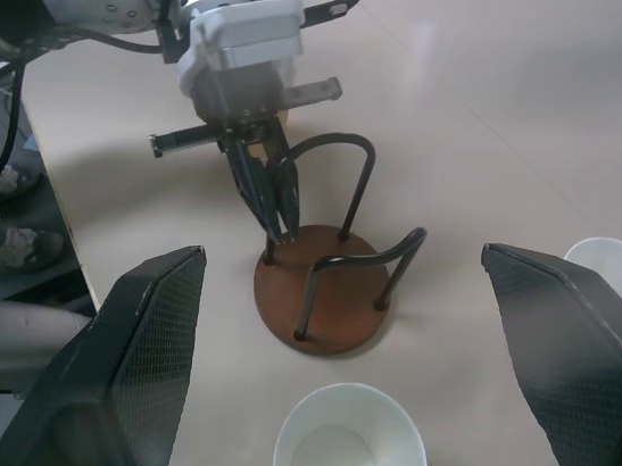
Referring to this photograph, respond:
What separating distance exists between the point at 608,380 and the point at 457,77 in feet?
1.543

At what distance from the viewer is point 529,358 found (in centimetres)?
8.5

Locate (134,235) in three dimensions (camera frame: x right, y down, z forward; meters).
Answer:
(-0.142, 0.002, 0.359)

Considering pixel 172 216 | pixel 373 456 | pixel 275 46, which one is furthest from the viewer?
pixel 172 216

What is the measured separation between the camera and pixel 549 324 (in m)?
0.079

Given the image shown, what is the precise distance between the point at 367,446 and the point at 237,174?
0.185 metres

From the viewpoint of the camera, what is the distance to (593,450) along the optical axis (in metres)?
0.069

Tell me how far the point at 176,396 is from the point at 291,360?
0.241 m

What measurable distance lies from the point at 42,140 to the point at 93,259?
142 millimetres

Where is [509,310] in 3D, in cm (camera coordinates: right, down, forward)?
(4.1, 1.6, 9.3)

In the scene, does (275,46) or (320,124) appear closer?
(275,46)

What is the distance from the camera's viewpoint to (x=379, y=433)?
265mm

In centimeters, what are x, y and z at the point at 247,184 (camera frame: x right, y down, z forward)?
(-3.7, -2.8, 26.2)

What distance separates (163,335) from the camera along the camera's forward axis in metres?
0.075

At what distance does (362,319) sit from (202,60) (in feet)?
0.672

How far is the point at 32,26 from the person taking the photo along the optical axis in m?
0.265

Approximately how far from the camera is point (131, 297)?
72 millimetres

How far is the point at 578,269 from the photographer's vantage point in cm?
7.9

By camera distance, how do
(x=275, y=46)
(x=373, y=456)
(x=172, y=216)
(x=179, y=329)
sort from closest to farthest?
(x=179, y=329) < (x=275, y=46) < (x=373, y=456) < (x=172, y=216)

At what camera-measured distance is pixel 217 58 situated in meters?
0.206

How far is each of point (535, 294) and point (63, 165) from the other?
16.14 inches

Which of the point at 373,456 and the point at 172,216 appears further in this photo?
the point at 172,216

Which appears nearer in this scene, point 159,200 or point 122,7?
point 122,7
